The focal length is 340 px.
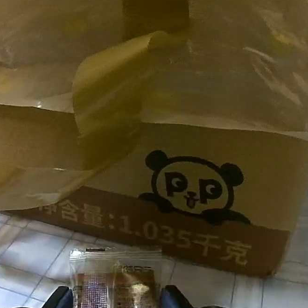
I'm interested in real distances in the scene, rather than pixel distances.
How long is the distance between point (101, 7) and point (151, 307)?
129 mm

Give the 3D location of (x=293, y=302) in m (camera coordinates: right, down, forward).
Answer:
(0.081, 0.079, 0.171)

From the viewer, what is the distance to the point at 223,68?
0.468 ft

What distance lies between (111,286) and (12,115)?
0.112 m

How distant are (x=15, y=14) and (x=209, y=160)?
12.2 centimetres

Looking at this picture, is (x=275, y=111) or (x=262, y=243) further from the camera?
(x=262, y=243)

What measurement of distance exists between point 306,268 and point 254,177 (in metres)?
0.081

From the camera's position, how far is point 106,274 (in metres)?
0.137

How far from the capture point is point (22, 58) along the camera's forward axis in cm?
17.0

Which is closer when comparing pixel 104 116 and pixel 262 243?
pixel 104 116

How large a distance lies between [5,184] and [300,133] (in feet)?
0.485

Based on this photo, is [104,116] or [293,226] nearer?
[104,116]

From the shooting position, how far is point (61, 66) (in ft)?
0.543

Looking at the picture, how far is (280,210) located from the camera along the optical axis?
16.6 cm

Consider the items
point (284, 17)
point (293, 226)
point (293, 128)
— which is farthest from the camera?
point (293, 226)

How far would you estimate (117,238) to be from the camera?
211 mm

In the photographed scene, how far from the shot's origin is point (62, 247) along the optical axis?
8.19 inches

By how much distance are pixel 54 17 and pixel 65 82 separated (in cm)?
3.4

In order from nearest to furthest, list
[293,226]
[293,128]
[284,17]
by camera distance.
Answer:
[284,17] < [293,128] < [293,226]

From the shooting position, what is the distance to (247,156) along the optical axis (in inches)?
6.27

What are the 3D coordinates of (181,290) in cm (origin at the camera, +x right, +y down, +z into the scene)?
(1.6, 7.3, 17.9)

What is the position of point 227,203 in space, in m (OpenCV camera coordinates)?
(0.038, 0.025, 0.174)

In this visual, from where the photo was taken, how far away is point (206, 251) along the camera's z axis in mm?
191
